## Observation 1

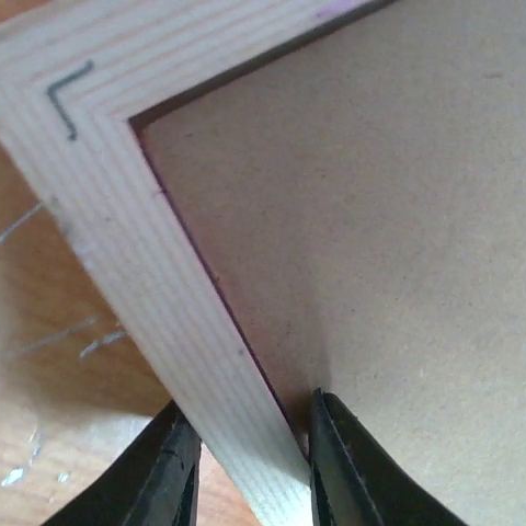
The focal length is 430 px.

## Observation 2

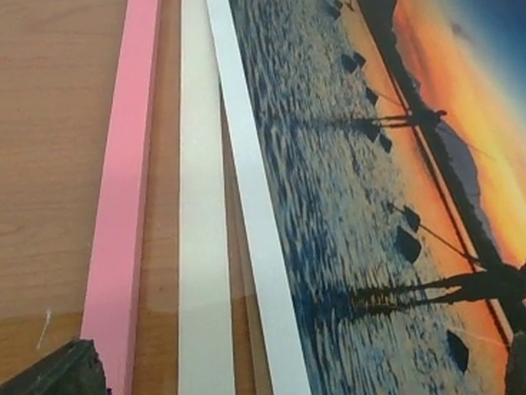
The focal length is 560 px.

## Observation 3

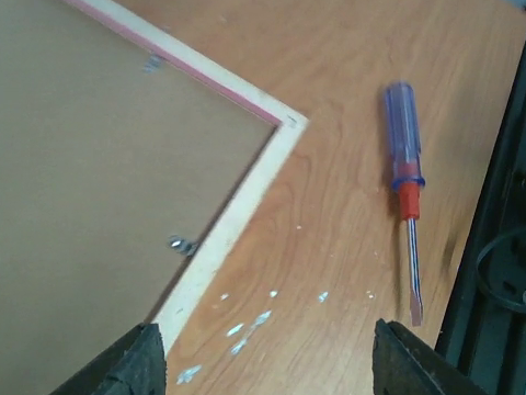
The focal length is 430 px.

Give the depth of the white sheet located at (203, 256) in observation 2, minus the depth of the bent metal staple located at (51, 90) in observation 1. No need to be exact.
9 inches
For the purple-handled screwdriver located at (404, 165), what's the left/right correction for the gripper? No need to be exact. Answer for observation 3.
right: 4 inches
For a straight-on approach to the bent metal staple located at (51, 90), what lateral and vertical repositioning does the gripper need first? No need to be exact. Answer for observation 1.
left: 1 inch, up: 3 inches
